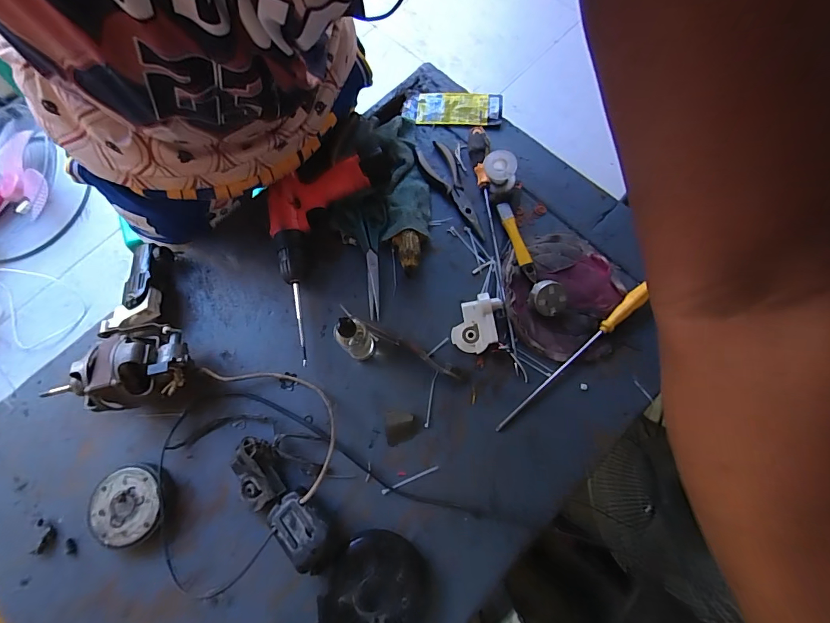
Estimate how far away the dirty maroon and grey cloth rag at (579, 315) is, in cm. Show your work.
Opposite edges: (595, 249), (520, 340)
Actual size parallel to the image plane: about 16.9 cm
Size in pixels = sqrt((595 - 520)^2 + (340 - 249)^2) = 118 px
Focal length: about 390 px
Depth = focal length * actual size / size in pixels = 390 * 16.9 / 118 = 55.9 cm
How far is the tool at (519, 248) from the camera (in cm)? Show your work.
Opposite edges: (501, 202), (533, 283)
Actual size parallel to the image plane: about 13.1 cm
Size in pixels = sqrt((533 - 501)^2 + (283 - 202)^2) = 87 px
Depth = focal length * actual size / size in pixels = 390 * 13.1 / 87 = 58.7 cm
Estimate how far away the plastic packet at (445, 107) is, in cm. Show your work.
Opposite edges: (403, 108), (502, 110)
Actual size parallel to the image plane: about 17.2 cm
Size in pixels = sqrt((502 - 403)^2 + (110 - 108)^2) = 99 px
Depth = focal length * actual size / size in pixels = 390 * 17.2 / 99 = 67.8 cm
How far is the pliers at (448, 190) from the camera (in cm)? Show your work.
Opposite edges: (442, 143), (481, 239)
Actual size parallel to the image plane: about 16.6 cm
Size in pixels = sqrt((481 - 442)^2 + (239 - 143)^2) = 104 px
Depth = focal length * actual size / size in pixels = 390 * 16.6 / 104 = 62.3 cm
